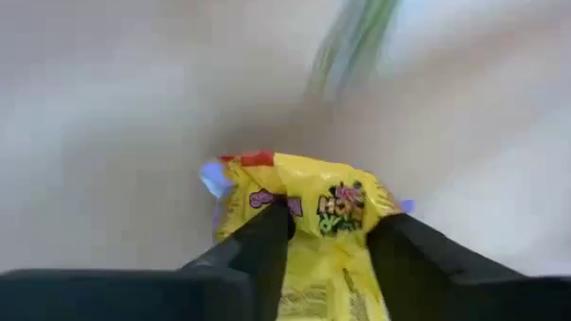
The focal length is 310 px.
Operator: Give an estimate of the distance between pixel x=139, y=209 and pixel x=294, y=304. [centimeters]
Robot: 5.8 cm.
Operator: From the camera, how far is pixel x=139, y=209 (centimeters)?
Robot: 10.1 cm.
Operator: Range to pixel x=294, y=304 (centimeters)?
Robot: 9.4 cm.
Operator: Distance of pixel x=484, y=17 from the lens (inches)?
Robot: 3.8 in.
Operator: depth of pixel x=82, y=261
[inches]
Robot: 4.1 in.
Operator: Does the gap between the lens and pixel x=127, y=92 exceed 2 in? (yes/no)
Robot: Yes.
